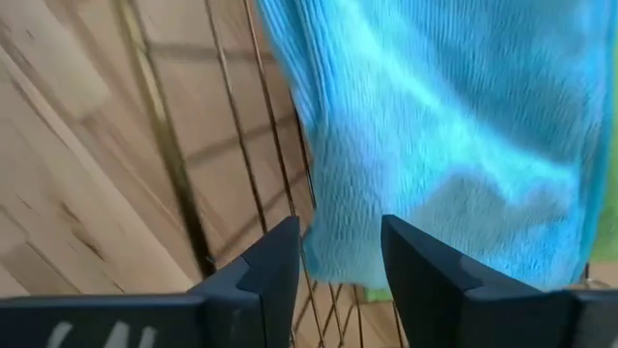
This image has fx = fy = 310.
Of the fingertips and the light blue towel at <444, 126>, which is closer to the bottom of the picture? The fingertips.
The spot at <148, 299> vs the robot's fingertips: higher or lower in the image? Lower.
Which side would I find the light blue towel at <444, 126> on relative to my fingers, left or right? Right.
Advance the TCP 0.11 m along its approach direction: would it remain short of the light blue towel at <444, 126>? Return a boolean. False
